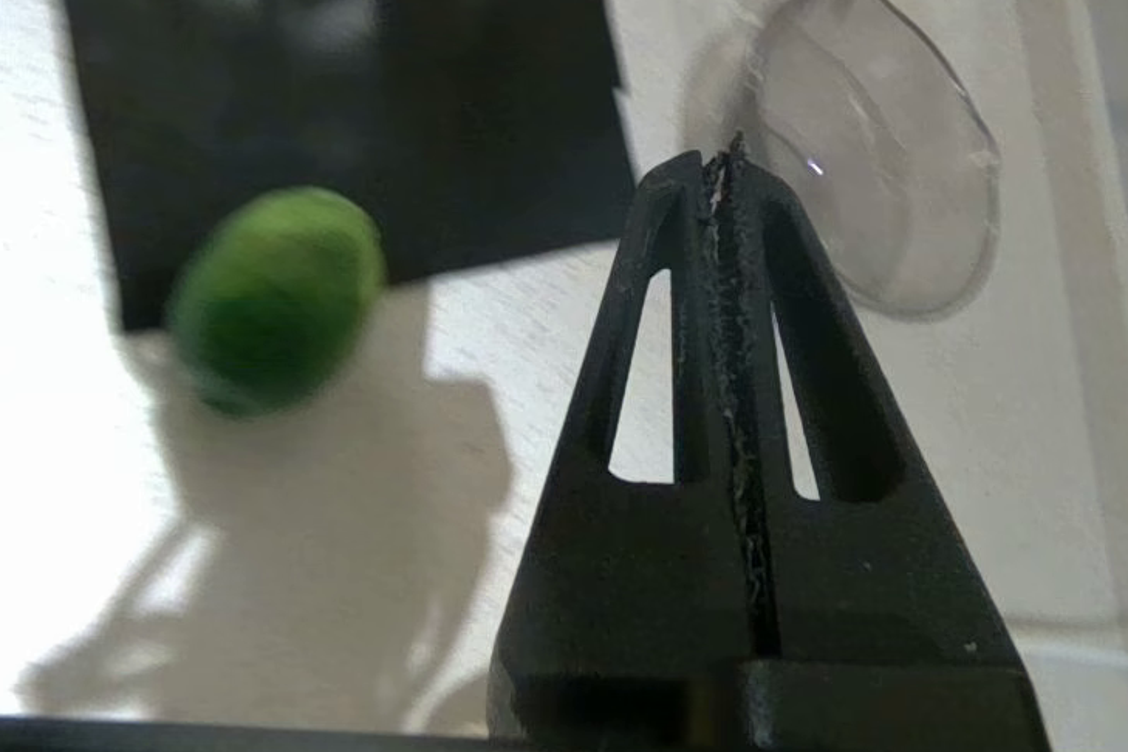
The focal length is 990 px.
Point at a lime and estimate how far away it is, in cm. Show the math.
Position in the image: (277, 296)
Endpoints: (200, 397), (354, 204)
Size in the image = √((354 − 200)² + (397 − 204)²) = 247 px
Real size ≈ 7.7 cm
Distance from the camera = focal length × real size ÷ size in the image = 990 × 7.7 ÷ 247 = 30.9 cm
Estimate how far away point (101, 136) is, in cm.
34.8
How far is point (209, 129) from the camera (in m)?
0.369
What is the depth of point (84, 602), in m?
0.313
